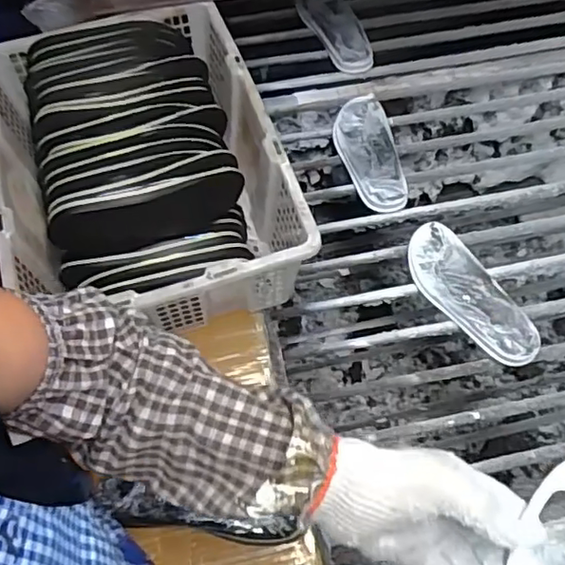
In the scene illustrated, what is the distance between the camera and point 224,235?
779mm

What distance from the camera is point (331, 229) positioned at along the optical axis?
0.948 m

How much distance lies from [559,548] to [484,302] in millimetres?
331

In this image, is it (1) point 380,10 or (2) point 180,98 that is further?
(1) point 380,10

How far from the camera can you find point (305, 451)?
1.363 feet

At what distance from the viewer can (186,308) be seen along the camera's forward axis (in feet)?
2.371

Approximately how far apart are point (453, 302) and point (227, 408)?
19.77 inches

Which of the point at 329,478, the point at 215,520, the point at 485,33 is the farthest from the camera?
the point at 485,33

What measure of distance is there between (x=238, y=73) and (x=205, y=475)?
56.0cm

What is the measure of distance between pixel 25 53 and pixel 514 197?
783 mm

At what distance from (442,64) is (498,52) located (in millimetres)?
110

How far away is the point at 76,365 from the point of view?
15.70 inches

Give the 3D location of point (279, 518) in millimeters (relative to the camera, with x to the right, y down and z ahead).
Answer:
(-3, 254, 650)

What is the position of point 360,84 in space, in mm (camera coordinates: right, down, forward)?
(147, -375, 1128)

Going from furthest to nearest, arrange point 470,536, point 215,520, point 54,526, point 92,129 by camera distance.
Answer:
point 92,129, point 215,520, point 470,536, point 54,526

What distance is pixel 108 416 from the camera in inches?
17.52

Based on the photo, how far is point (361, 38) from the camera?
1.106 meters

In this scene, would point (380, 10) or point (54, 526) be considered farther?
point (380, 10)

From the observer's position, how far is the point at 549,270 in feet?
2.991

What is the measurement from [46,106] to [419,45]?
0.745m

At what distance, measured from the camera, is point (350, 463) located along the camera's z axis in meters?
0.419

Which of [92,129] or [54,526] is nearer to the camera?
[54,526]

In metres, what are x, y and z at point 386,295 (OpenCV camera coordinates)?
(0.152, 0.019, 0.887)
